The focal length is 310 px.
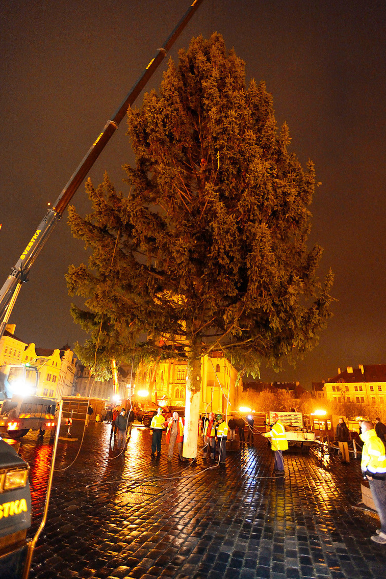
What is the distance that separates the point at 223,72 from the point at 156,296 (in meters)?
10.1

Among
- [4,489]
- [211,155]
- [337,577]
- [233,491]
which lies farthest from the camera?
[211,155]

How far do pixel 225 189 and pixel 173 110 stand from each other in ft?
13.8

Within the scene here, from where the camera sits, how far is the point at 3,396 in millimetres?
6981

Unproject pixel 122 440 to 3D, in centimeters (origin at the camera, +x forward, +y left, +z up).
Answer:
(1418, 324, -689)

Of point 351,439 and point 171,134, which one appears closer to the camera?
point 171,134

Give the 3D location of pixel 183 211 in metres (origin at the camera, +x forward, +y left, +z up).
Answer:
(12.37, 0.39, 3.12)

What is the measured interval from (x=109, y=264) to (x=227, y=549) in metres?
8.96

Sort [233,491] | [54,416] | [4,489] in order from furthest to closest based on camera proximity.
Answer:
1. [54,416]
2. [233,491]
3. [4,489]

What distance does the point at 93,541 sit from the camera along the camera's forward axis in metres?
4.88

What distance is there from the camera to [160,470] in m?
10.6

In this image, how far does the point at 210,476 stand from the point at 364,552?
18.8 feet

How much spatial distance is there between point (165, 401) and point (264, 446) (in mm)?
22674

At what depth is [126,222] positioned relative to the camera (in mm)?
11803

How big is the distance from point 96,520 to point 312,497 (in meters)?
5.65

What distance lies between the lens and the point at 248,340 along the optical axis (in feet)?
36.9

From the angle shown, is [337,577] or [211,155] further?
[211,155]

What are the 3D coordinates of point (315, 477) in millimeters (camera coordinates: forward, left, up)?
(10874, -4300, -6587)

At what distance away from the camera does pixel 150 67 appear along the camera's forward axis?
1645 centimetres

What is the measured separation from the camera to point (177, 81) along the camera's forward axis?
1273 centimetres

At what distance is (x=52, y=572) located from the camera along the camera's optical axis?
3.93m

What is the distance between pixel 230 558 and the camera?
4505 millimetres

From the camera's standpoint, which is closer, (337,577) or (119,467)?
(337,577)
